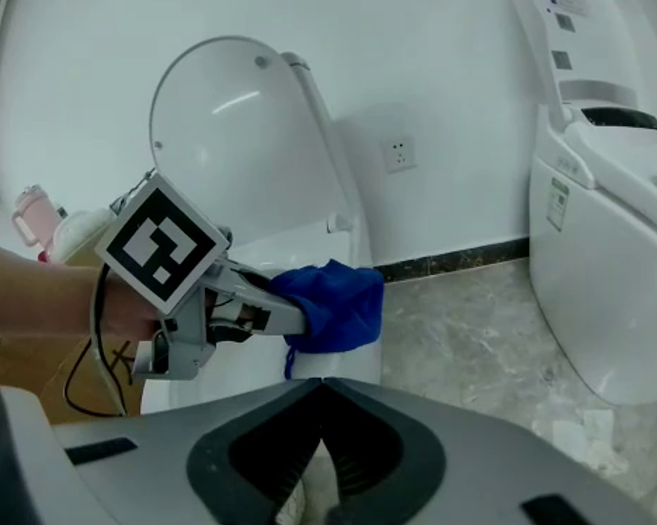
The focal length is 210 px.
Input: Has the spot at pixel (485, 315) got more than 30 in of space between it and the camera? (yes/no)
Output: No
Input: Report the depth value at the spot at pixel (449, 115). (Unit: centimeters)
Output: About 44.5 cm.
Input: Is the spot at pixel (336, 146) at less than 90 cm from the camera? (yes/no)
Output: Yes
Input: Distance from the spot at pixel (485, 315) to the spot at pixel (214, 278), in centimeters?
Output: I get 71.8 cm.
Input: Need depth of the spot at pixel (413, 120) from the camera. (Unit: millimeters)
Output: Depth: 471 mm.
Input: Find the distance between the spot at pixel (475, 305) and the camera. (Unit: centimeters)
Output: About 59.8 cm.
